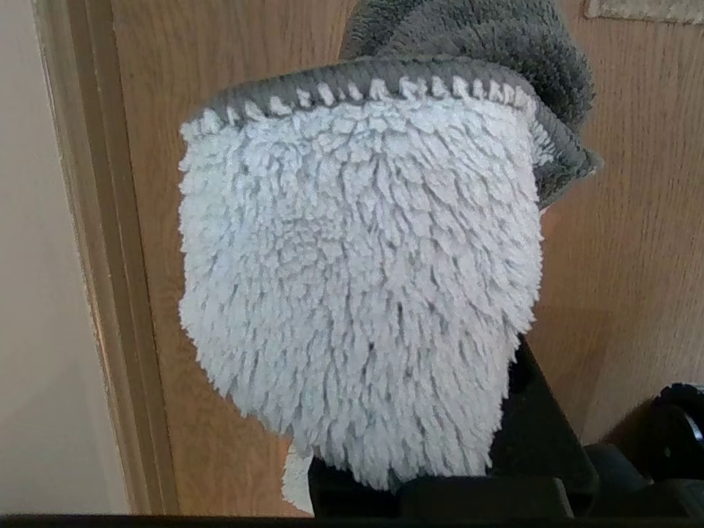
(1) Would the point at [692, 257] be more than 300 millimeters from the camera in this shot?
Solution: yes
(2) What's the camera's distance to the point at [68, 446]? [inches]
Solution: Somewhere near 17.4 inches.
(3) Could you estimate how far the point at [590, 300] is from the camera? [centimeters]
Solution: Looks like 48.7 centimeters.
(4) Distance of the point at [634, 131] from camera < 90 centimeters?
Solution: yes
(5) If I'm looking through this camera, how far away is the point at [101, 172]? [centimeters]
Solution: Roughly 42.5 centimeters from the viewpoint.
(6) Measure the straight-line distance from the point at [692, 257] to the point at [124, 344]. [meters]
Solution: ~0.575 meters
